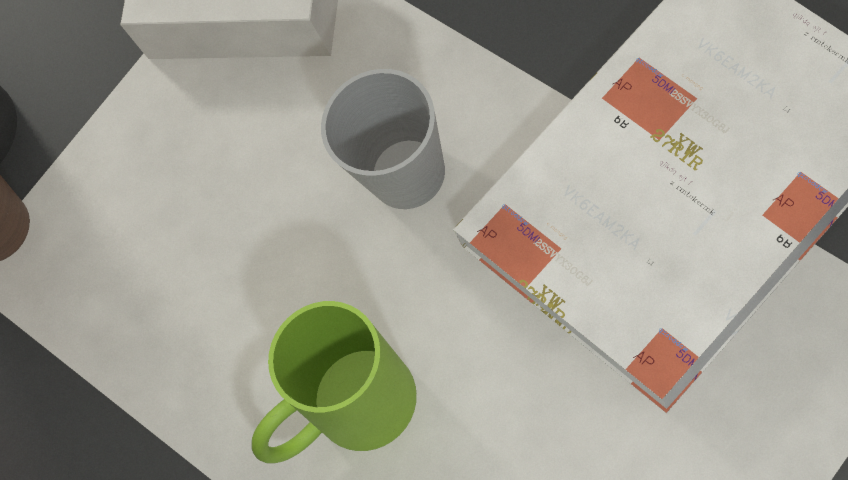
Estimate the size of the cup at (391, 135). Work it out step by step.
True size ≈ 7.0 cm
Edges: (355, 178), (427, 93)
Size in pixels = sqrt((427 - 355)^2 + (178 - 93)^2) = 111 px
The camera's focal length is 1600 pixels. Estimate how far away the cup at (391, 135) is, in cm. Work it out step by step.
Distance from the camera = focal length * true size / size in pixels = 1600 * 7.0 / 111 = 100.9 cm
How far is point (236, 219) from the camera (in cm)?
105.9
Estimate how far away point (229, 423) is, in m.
1.008
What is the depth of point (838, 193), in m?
0.941
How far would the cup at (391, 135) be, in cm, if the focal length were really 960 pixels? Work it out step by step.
Distance from the camera = focal length * true size / size in pixels = 960 * 7.0 / 111 = 60.5 cm
